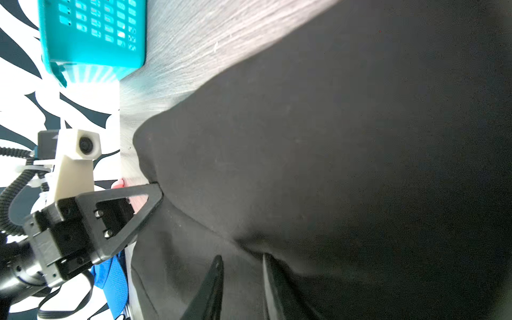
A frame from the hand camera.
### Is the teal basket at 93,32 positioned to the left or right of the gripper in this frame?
left

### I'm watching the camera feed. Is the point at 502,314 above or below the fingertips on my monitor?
below

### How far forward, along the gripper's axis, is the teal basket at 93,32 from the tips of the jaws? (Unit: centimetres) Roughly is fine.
20

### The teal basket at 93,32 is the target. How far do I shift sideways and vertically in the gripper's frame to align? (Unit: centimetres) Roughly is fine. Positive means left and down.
18, -12

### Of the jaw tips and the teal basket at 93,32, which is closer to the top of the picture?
the teal basket at 93,32

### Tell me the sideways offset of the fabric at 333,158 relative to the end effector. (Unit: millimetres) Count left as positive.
-36

